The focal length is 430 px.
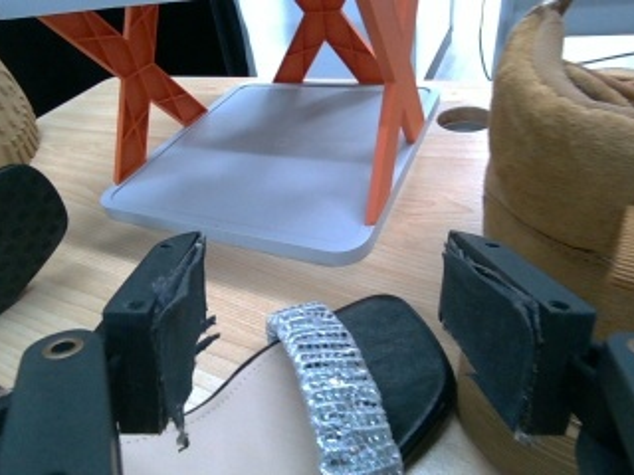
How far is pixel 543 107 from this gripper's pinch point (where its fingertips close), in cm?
7.1

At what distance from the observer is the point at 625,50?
6.189 feet

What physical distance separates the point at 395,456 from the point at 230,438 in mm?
72

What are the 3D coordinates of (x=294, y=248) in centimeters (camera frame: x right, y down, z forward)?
(-1.5, 0.7, 28.3)

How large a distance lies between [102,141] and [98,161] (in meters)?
0.048

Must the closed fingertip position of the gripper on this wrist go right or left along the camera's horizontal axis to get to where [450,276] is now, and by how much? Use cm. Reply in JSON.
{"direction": "right", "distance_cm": 2.9}

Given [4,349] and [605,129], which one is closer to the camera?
[605,129]

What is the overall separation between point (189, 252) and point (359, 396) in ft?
0.331

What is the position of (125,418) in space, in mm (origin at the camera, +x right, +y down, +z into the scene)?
(-32, 30, 70)

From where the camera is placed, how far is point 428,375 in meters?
0.195

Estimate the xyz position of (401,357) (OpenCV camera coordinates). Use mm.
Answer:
(39, 56, 204)

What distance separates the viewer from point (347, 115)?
16.42 inches

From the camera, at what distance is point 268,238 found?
29.0cm

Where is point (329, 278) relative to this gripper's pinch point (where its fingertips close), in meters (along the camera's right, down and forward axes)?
(0.007, 0.019, 0.158)

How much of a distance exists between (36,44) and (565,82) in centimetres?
147.2

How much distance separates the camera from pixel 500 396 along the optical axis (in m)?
0.082

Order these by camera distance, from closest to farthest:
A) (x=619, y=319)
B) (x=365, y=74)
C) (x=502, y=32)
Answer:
(x=619, y=319)
(x=365, y=74)
(x=502, y=32)

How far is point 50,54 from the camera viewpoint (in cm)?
122.5

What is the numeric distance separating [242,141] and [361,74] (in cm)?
15.1

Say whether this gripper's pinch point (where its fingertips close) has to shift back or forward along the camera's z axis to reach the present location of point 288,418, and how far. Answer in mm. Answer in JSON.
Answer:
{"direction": "forward", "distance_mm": 74}

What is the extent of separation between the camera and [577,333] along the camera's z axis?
70 millimetres

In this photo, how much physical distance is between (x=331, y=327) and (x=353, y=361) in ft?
0.065

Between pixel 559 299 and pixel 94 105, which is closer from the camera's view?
pixel 559 299

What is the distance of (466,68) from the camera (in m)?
1.939

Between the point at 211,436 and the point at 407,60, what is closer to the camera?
the point at 211,436

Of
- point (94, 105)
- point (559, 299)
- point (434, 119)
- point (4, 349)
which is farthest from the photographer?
point (94, 105)

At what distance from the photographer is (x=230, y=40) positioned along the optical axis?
155.2 centimetres
